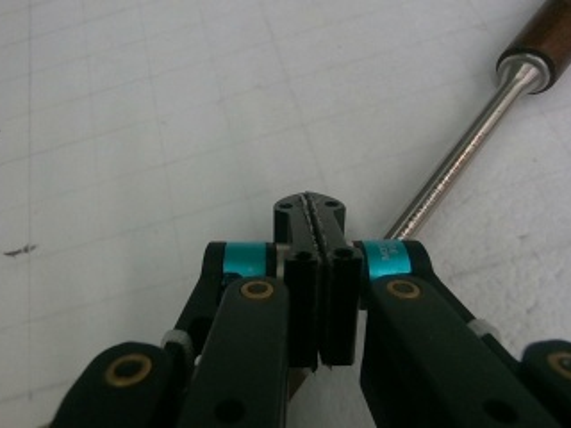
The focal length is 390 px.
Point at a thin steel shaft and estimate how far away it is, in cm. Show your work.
Position in the image: (525, 74)
Opposite edges: (403, 210), (537, 59)
Size in the image = sqrt((537 - 403)**2 + (210 - 59)**2) = 202 px
True size ~ 6.0 cm
Depth = focal length * true size / size in the image = 390 * 6.0 / 202 = 11.6 cm
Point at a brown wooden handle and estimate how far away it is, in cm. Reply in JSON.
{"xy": [555, 32], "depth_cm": 11.3}
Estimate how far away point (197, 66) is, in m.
0.142
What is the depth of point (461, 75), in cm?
12.6
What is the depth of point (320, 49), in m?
0.138
